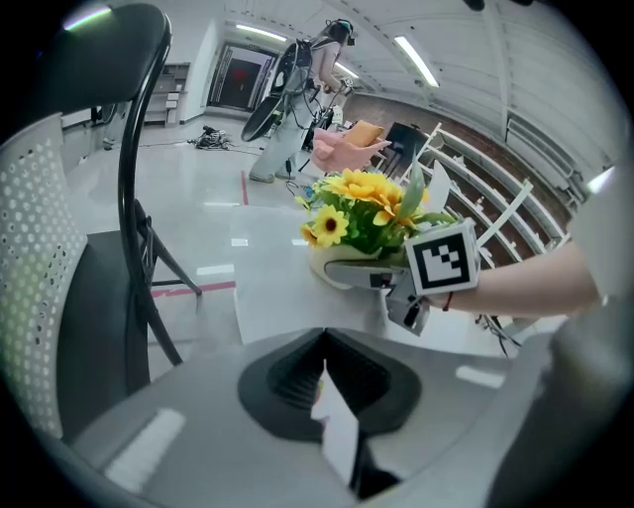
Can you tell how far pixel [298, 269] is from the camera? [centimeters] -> 24.1 centimeters
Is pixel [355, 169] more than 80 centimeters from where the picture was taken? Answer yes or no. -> yes
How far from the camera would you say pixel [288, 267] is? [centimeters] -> 23.5 centimeters
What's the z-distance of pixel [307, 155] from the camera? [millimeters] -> 2640 millimeters
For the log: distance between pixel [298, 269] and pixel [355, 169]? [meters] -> 1.702 meters
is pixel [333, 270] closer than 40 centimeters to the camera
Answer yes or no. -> yes
